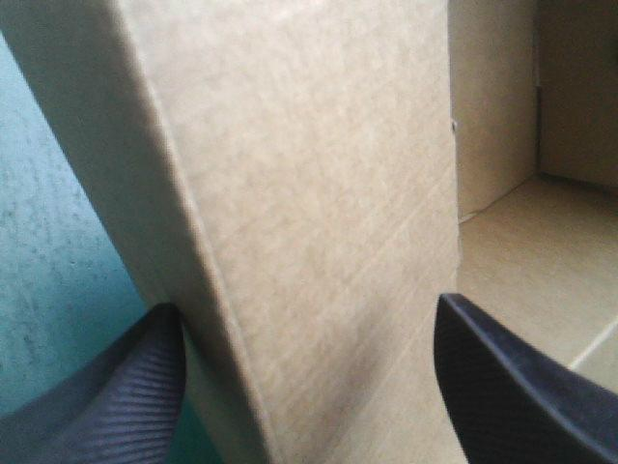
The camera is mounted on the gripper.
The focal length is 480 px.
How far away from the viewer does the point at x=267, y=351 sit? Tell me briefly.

Maybe 10.4cm.

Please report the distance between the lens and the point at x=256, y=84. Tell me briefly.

Its depth is about 8.9cm.

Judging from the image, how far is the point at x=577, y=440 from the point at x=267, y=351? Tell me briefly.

6.1cm

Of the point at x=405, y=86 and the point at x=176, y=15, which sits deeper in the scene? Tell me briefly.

My answer is the point at x=405, y=86.

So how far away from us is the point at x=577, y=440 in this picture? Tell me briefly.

The depth is 6.1cm.

